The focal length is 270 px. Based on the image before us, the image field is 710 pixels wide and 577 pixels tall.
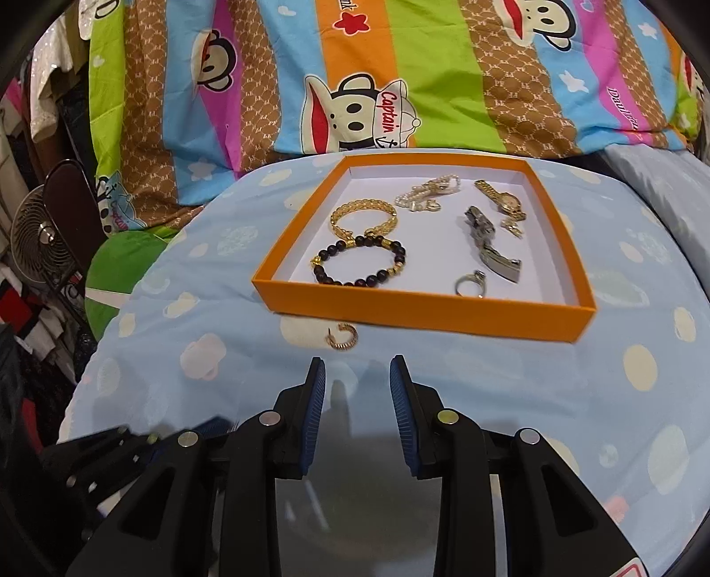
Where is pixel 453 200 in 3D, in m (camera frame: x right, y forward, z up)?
(0.093, 0.241, 0.094)

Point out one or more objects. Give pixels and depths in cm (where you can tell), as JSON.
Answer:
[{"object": "orange tray", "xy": [425, 313], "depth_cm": 14.3}, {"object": "black bead bracelet", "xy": [359, 262]}, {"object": "gold chain bracelet", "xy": [361, 214]}, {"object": "fan", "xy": [39, 239]}, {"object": "striped cartoon-monkey quilt", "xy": [355, 80], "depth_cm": 37.5}, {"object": "ring", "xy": [470, 284]}]

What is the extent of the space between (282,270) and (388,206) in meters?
0.113

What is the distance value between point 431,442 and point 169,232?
634mm

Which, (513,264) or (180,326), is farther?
(180,326)

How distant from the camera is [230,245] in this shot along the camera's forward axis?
0.267 meters

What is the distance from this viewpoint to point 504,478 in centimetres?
6.1

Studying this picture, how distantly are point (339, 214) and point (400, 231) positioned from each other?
0.062 meters

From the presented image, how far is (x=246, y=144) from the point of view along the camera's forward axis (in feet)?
1.587

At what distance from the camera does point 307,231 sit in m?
0.226

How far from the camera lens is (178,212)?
501mm

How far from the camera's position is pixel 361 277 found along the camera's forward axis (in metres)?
0.195

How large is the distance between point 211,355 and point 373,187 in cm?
22.8

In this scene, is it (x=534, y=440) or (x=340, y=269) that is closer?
(x=534, y=440)

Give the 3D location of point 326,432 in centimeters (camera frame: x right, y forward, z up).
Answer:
(-1.5, 12.9, -6.9)

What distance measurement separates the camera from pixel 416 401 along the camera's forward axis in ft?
0.285

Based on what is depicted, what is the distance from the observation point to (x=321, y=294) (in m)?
0.154

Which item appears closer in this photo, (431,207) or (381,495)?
(381,495)
